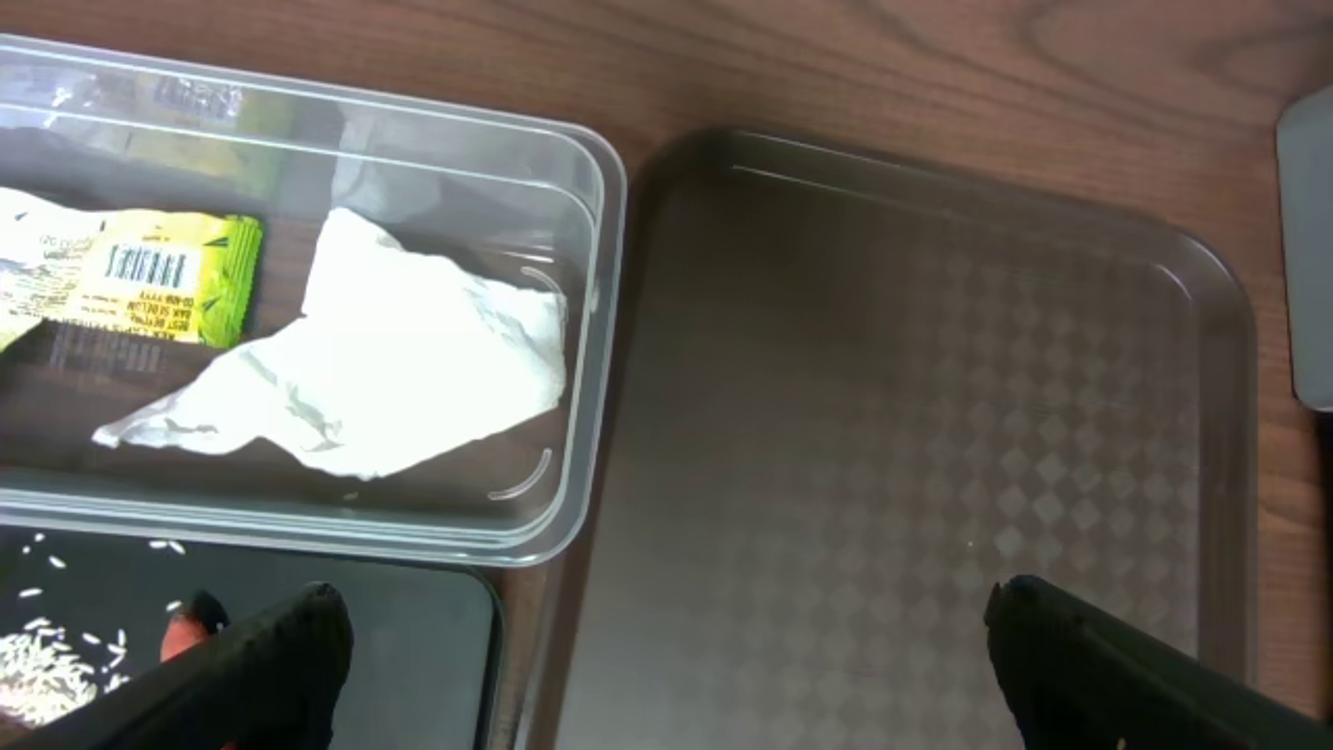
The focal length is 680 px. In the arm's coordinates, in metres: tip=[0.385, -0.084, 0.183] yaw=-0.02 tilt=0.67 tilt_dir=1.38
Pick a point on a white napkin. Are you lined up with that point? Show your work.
White napkin: at (413, 365)
Spot straight below the gripper: (606, 550)
Gap right in the picture ≈ -0.079 m
Gap up in the picture ≈ 0.070 m
Picture right, in the arm's axes = (cos(yaw), sin(yaw)) = (cos(-0.02), sin(-0.02)) = (1.000, -0.020)
Picture up, in the arm's axes = (-sin(yaw), cos(yaw)) = (0.020, 1.000)
Move = gap right × picture right + gap up × picture up = -0.079 × (1.000, -0.020) + 0.070 × (0.020, 1.000) = (-0.078, 0.072) m
Goal = tip + move = (0.385, -0.084) + (-0.078, 0.072) = (0.307, -0.012) m
Distance to move = √((-0.078)² + 0.072²) = 0.106 m
Lined up (within 0.02 m)? 0.106 ≥ 0.02, so no
